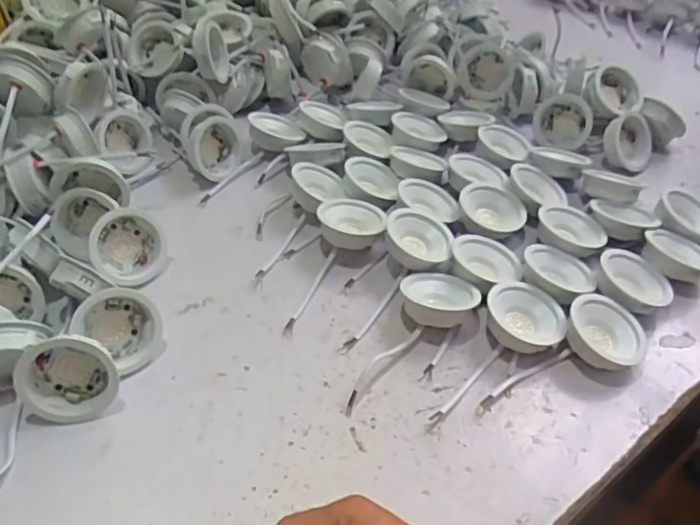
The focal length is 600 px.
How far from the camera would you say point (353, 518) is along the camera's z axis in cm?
32.6

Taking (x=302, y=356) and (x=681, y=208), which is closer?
(x=302, y=356)

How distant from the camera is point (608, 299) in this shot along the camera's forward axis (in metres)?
0.527

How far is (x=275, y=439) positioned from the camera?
1.529 feet

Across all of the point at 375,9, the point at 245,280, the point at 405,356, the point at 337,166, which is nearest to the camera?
the point at 405,356

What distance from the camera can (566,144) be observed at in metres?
0.736

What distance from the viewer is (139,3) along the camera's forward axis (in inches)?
32.61

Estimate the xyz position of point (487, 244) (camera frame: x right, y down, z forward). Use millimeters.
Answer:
(137, -18, 593)

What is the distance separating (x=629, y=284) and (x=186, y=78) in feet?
1.857

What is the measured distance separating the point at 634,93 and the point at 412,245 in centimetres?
36.9

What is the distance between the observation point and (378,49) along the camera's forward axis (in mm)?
837

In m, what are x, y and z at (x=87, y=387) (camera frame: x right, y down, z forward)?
(-0.209, 0.100, 0.486)

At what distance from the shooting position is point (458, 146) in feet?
2.432

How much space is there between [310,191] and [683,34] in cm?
74.4

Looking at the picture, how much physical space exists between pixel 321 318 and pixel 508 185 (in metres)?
0.257

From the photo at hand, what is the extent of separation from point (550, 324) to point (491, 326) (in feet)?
0.165

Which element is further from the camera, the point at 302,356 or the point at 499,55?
the point at 499,55

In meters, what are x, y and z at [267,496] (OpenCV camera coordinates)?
(-0.059, 0.169, 0.434)

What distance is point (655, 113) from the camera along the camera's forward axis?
71.8 cm

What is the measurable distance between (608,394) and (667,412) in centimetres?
4.6

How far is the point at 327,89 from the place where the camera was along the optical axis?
820 millimetres

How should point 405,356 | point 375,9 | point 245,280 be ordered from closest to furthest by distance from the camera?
point 405,356 → point 245,280 → point 375,9

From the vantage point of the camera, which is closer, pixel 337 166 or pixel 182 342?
pixel 182 342
